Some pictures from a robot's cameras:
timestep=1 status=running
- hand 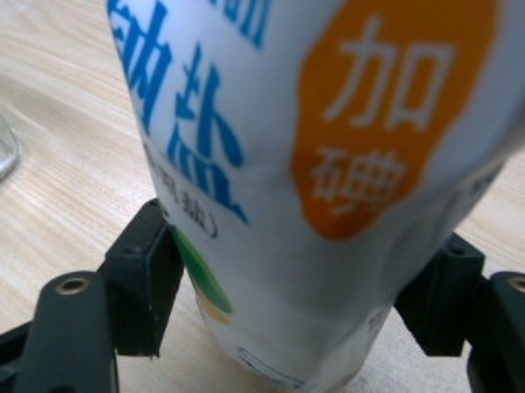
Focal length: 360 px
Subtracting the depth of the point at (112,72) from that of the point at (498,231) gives -2.4 inches.
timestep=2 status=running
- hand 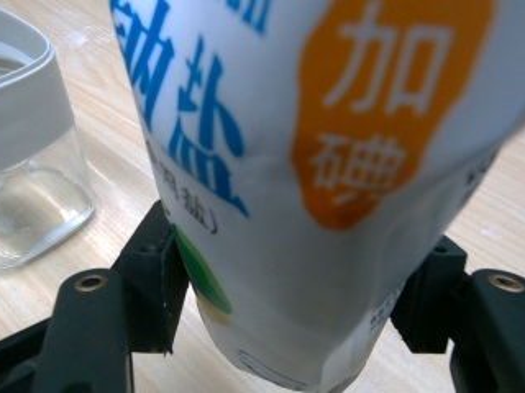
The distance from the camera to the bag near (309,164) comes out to 1.7 inches.
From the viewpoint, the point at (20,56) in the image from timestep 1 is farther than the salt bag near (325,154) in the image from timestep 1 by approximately 7.4 inches.
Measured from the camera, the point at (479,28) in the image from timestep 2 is 1.4 inches away.
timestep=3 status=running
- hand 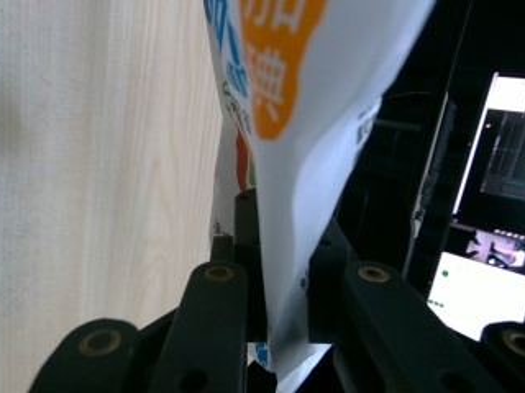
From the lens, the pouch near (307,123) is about 2.2 inches away.
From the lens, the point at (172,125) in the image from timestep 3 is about 9.8 inches away.
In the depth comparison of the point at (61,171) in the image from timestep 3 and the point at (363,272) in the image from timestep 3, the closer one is the point at (363,272) in the image from timestep 3.
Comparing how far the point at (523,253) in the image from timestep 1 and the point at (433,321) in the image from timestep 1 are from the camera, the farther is the point at (523,253) in the image from timestep 1.
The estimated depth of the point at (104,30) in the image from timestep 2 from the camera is 14.5 inches.
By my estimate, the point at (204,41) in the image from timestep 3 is 10.0 inches from the camera.
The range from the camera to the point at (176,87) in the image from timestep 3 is 9.5 inches.
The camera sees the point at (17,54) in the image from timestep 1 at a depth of 9.1 inches.
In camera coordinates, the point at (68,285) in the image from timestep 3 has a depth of 8.0 inches.
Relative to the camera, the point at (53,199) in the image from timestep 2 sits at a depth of 8.5 inches.
